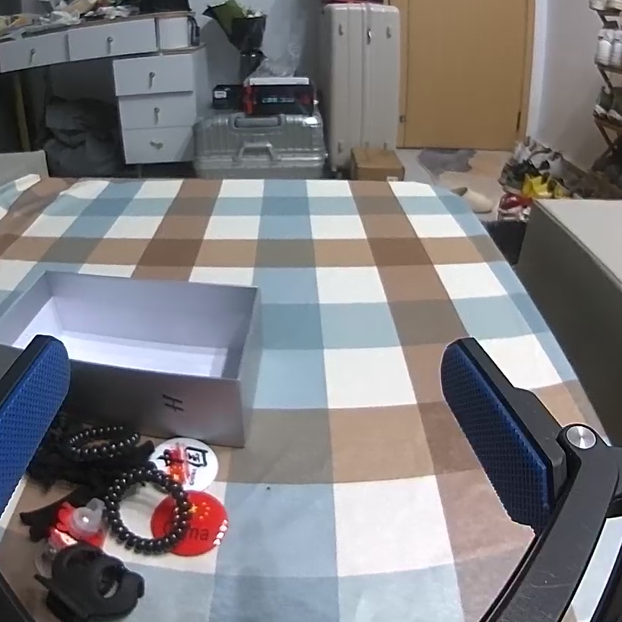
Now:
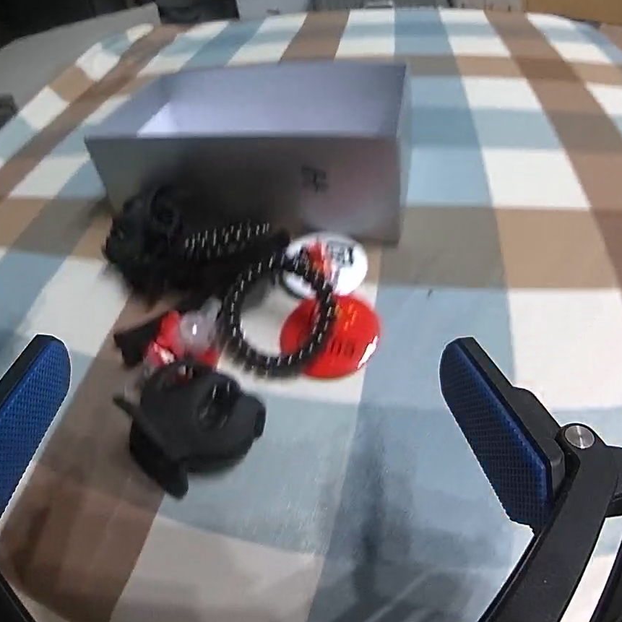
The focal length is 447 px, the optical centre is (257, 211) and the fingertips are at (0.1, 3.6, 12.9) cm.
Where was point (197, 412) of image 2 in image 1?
[96, 584]
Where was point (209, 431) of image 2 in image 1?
[106, 597]
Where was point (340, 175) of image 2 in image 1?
[194, 401]
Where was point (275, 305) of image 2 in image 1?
[145, 497]
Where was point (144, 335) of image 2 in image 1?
[45, 519]
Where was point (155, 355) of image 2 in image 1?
[57, 537]
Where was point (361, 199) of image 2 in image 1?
[211, 416]
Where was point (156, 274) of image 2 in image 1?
[50, 472]
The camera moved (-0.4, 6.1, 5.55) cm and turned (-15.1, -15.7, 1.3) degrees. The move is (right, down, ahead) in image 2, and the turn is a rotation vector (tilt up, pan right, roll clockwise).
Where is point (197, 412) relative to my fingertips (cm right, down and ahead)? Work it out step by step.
Match in image 1: (96, 584)
Lens distortion: too large to triangulate
Estimated depth ≈ 14.1 cm
Right of the camera ≈ -2.1 cm
Down from the camera ≈ 6.9 cm
Offset = (right, down, depth) − fingertips = (-2.1, 6.9, 14.1) − (0.1, 3.6, 12.9) = (-2.2, 3.3, 1.2) cm
Between the fingers? no
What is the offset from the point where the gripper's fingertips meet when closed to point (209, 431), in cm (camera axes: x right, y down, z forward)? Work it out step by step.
Match in image 1: (106, 597)
Lens distortion: too large to triangulate
Estimated depth ≈ 13.5 cm
Right of the camera ≈ -1.6 cm
Down from the camera ≈ 7.3 cm
Offset = (right, down, depth) − fingertips = (-1.6, 7.3, 13.5) − (0.1, 3.6, 12.9) = (-1.7, 3.7, 0.6) cm
Between the fingers? no
